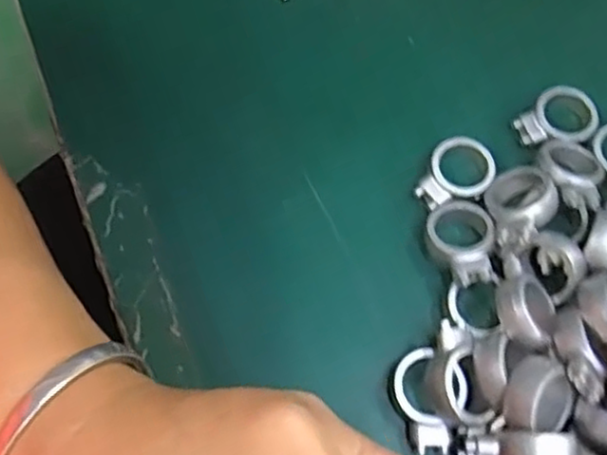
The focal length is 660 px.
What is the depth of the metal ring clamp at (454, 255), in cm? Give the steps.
Edges: (462, 200), (462, 285)
True size ≈ 3.3 cm
Size in the image = 285 − 200 = 85 px
Depth = focal length × true size ÷ size in the image = 660 × 3.3 ÷ 85 = 25.6 cm
